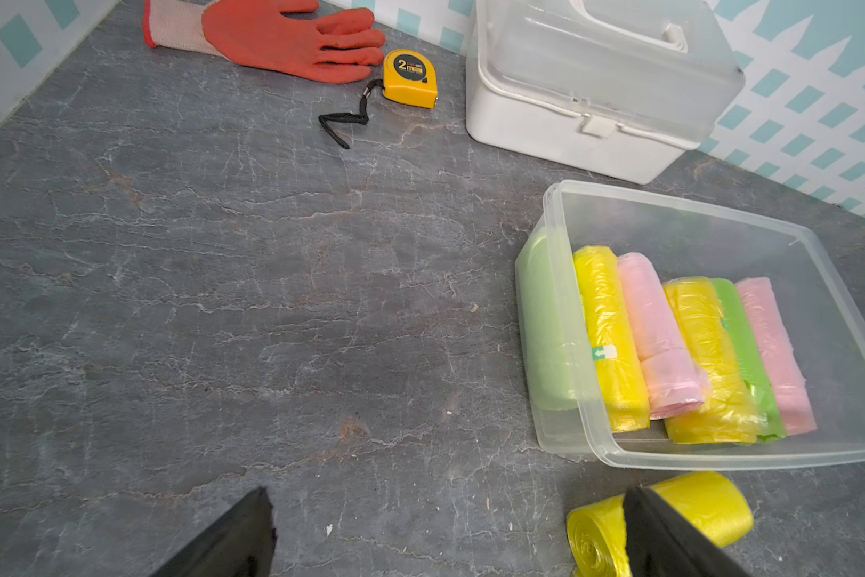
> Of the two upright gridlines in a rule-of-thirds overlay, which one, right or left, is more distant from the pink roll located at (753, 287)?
left
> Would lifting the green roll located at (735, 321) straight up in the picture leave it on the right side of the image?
yes
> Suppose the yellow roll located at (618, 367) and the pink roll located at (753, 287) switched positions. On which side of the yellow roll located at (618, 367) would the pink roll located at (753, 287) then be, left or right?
left
